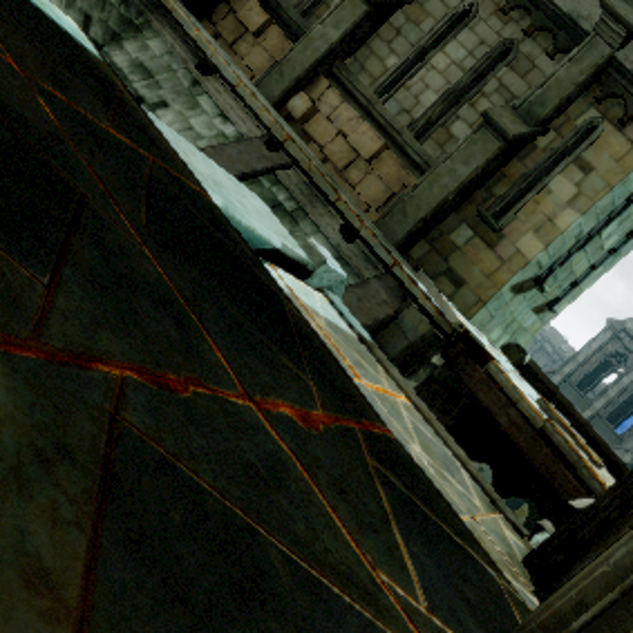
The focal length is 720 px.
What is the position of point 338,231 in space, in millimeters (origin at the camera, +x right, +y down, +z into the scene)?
(361, -1135, 9986)

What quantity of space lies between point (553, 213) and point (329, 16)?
203 inches

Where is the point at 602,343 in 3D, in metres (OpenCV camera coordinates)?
(20.31, 1.89, 48.13)

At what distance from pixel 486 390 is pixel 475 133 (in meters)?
4.32

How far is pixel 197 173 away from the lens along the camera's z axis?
4730mm

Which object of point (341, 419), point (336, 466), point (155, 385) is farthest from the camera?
point (341, 419)

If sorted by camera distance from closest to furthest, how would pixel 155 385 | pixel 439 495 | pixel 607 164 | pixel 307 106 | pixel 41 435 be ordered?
1. pixel 41 435
2. pixel 155 385
3. pixel 439 495
4. pixel 607 164
5. pixel 307 106

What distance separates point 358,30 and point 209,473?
1248 centimetres

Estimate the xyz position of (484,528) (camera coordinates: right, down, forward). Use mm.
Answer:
(952, 1207, 3876)

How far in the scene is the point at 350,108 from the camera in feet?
40.7

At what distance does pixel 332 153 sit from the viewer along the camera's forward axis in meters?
12.2

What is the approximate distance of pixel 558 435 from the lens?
823 centimetres

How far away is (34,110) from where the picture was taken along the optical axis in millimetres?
1834

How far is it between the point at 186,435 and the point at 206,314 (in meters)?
0.56

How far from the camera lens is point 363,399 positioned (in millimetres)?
2270

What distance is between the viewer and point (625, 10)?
10.3m

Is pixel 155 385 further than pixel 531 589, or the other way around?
pixel 531 589

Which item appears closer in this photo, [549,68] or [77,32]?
[77,32]

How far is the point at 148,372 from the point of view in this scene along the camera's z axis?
1220 mm

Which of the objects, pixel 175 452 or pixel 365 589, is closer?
pixel 175 452

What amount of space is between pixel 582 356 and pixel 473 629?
5069cm

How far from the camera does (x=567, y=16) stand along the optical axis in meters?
11.0

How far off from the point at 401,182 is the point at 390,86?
198 cm
